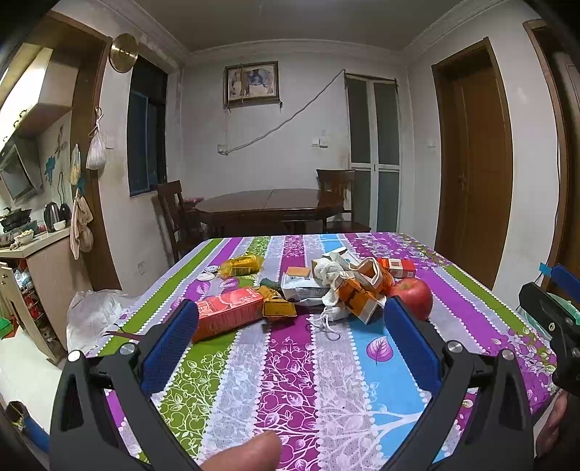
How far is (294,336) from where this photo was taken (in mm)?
289

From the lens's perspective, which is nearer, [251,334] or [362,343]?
[362,343]

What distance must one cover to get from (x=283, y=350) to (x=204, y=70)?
272.9 centimetres

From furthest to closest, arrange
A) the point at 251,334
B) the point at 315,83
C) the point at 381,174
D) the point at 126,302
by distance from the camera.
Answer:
the point at 381,174 → the point at 315,83 → the point at 126,302 → the point at 251,334

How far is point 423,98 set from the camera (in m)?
1.737

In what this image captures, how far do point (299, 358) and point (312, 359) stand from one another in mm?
17

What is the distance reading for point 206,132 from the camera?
2.089 m

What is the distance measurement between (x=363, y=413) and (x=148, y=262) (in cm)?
185.4

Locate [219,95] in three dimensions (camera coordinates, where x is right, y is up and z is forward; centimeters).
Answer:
(-75.7, 150.6, 196.9)

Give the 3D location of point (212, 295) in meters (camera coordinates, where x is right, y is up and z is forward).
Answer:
(-0.149, -0.114, 0.402)

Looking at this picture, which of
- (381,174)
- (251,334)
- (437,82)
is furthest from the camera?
(381,174)

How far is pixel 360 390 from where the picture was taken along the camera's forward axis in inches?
7.42

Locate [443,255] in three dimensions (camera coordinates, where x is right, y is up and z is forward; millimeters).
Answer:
(1568, -194, 1894)

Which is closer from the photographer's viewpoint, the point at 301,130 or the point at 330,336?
the point at 330,336

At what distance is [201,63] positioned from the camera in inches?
71.67

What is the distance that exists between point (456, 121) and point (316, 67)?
1.558 m

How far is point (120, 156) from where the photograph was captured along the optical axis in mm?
1161

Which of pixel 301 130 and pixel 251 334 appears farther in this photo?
pixel 301 130

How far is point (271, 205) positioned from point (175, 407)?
1.209 metres

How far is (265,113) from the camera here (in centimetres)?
205.7

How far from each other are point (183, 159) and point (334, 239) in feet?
6.984

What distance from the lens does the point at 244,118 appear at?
81.31 inches

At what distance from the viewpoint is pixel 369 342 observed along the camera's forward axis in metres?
0.262
